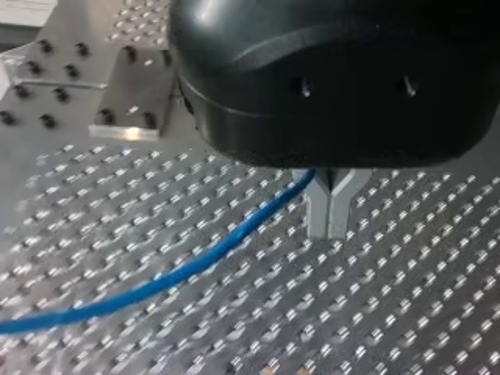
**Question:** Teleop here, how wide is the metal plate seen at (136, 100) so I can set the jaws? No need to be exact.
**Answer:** ~51mm

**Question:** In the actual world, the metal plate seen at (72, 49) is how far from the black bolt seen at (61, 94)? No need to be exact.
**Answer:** ~66mm

